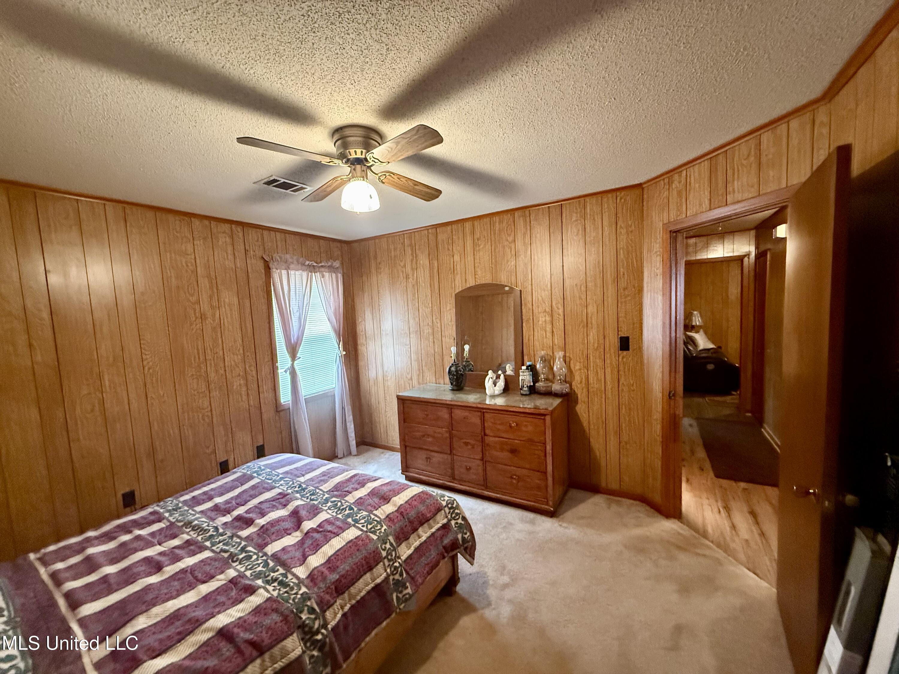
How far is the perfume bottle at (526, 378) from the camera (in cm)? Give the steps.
Opposite edges: (524, 365), (526, 395)
Physical size ≈ 25.3 cm
Apparent size = √((526 - 524)² + (395 - 365)²) = 30 px
Focal length ≈ 360 px
Distance from the camera = focal length · physical size / apparent size = 360 · 25.3 / 30 = 303.6 cm
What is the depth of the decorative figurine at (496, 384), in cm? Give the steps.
Opposite edges: (490, 369), (490, 396)
Physical size ≈ 23.0 cm
Apparent size = 396 - 369 = 27 px
Distance from the camera = focal length · physical size / apparent size = 360 · 23.0 / 27 = 306.7 cm
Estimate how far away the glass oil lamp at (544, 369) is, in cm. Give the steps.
Opposite edges: (545, 351), (542, 393)
Physical size ≈ 36.4 cm
Apparent size = √((545 - 542)² + (393 - 351)²) = 42 px
Distance from the camera = focal length · physical size / apparent size = 360 · 36.4 / 42 = 312.0 cm
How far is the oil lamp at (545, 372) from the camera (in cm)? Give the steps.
Opposite edges: (544, 351), (542, 393)
Physical size ≈ 36.6 cm
Apparent size = √((544 - 542)² + (393 - 351)²) = 42 px
Distance from the camera = focal length · physical size / apparent size = 360 · 36.6 / 42 = 313.7 cm
